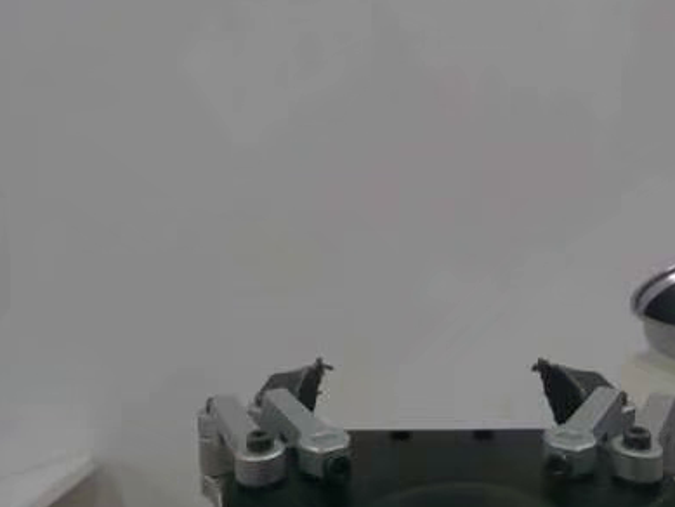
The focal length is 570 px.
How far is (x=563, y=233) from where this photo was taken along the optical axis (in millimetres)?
657

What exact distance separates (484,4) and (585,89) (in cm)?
15.5

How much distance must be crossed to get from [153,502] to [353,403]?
29.0 centimetres

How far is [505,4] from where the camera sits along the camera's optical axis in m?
0.645

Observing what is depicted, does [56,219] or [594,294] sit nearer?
[594,294]

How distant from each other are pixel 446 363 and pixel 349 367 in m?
0.120

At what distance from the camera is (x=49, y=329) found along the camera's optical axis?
2.510 ft

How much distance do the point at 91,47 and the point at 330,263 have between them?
392 millimetres

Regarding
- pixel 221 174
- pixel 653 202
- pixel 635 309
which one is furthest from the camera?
pixel 221 174

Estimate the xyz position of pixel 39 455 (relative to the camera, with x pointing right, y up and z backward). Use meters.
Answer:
(-0.380, -0.259, -0.781)

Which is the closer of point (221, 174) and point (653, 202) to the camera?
point (653, 202)

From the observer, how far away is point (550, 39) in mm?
640

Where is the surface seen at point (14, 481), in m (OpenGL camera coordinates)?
(-0.395, -0.281, -0.753)

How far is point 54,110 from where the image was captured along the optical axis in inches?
29.06

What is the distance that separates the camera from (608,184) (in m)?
0.641

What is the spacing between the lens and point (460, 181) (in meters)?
0.672

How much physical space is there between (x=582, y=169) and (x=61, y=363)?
2.265ft

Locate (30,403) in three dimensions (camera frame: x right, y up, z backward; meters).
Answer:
(-0.389, -0.191, -0.777)

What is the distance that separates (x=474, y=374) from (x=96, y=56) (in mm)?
603

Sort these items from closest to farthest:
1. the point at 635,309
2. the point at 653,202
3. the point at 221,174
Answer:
the point at 635,309, the point at 653,202, the point at 221,174

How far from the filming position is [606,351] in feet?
2.158

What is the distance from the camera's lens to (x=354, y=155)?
2.261 ft
